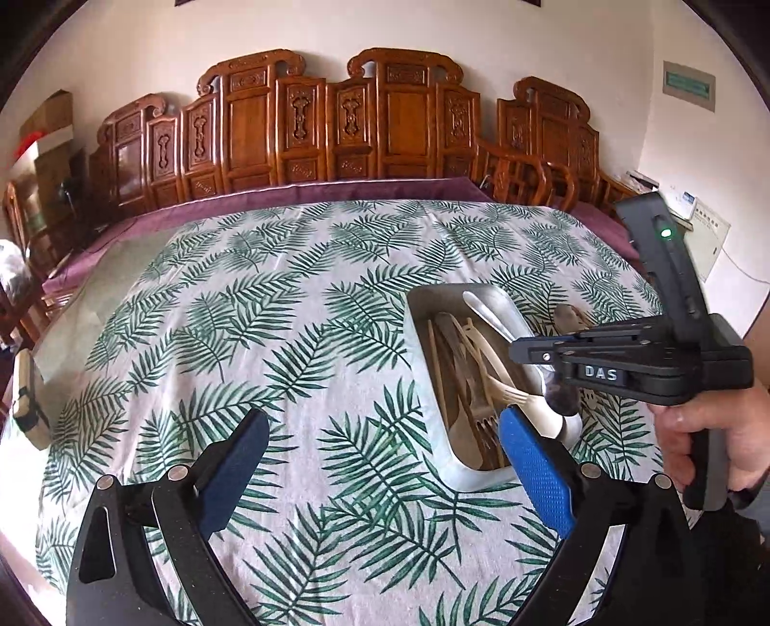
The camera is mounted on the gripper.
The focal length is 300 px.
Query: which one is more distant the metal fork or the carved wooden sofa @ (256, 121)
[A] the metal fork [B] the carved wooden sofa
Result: B
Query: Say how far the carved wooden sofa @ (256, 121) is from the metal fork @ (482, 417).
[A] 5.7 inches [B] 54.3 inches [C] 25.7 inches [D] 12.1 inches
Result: B
